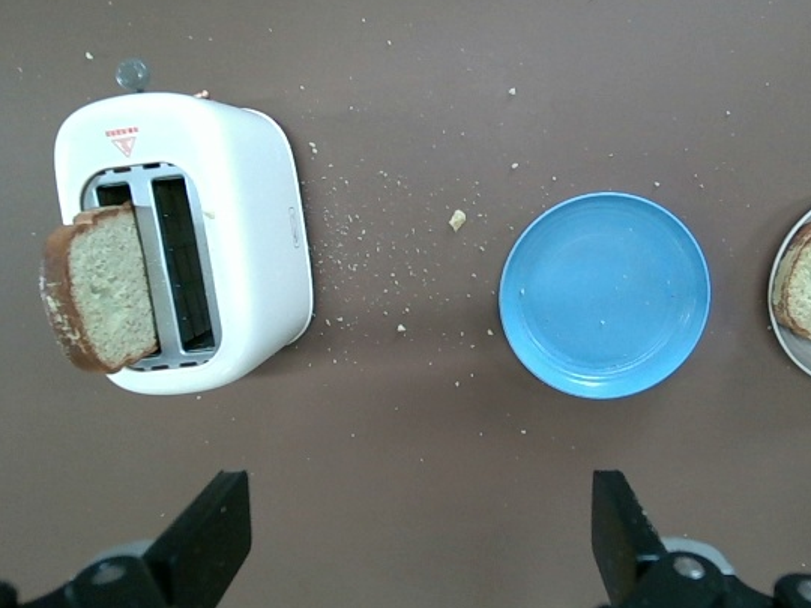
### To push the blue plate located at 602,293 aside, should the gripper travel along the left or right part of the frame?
Right

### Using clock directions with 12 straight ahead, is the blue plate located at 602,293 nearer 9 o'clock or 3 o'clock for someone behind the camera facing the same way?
3 o'clock

